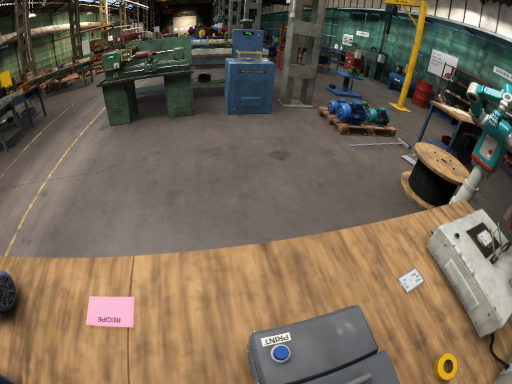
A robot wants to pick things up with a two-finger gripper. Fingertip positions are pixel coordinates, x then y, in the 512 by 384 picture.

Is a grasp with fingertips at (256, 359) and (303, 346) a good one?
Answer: Yes

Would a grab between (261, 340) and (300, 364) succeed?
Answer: Yes

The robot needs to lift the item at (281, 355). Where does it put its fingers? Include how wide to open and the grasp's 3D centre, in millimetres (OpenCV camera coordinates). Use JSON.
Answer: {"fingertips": [[268, 341], [293, 364]], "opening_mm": 52, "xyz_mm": [36, 234, 275]}

